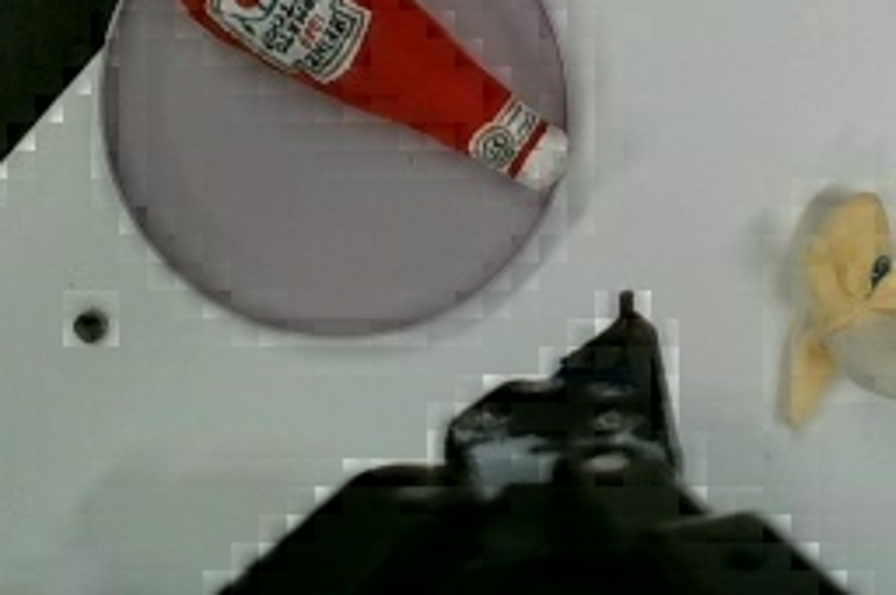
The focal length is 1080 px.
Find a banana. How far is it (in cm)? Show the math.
Location: (852, 299)
Edge pixels: (862, 385), (877, 197)
Apparent span = sqrt((877 - 862)**2 + (385 - 197)**2) = 189 px
Real span ~ 10.6 cm
Depth = focal length * real span / apparent span = 1080 * 10.6 / 189 = 60.6 cm
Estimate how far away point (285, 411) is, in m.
0.599
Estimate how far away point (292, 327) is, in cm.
59.6
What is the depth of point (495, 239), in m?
0.603
